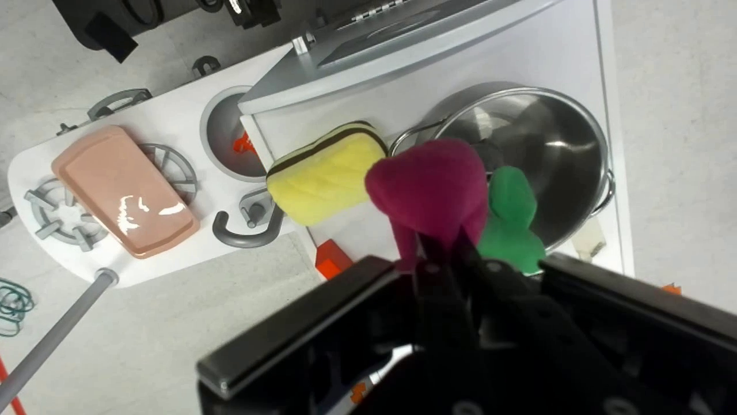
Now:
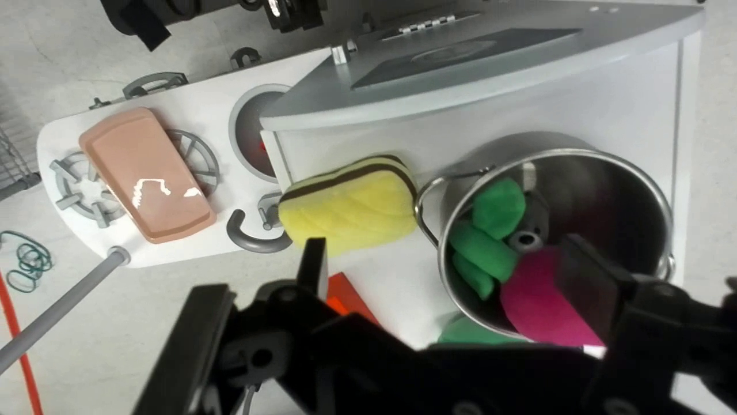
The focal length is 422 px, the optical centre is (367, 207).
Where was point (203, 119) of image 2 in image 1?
[174, 129]
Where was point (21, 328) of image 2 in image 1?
[8, 372]
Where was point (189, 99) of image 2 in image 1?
[157, 111]
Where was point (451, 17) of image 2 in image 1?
[399, 1]
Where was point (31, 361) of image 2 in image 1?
[24, 406]
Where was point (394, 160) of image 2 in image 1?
[365, 124]
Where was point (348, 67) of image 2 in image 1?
[309, 55]
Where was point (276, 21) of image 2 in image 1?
[239, 17]
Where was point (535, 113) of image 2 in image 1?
[481, 67]
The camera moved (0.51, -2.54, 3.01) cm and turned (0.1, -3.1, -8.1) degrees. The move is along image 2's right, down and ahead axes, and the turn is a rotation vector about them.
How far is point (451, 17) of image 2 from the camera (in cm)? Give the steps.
Same point in image 1: (399, 1)
Lens distortion: small
Without the rotation = (399, 1) rotated by (-0.1, 3.1, 8.1) degrees = (451, 9)
Parallax in y = 9 - 17 = -8 px, too small to triangulate
Depth ≈ 51.1 cm
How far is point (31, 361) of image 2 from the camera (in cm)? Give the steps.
Same point in image 1: (24, 406)
Lens distortion: small
Without the rotation = (24, 406) rotated by (-0.1, 3.1, 8.1) degrees = (37, 352)
Parallax in y = 352 - 361 = -9 px, too small to triangulate
Depth ≈ 165.9 cm
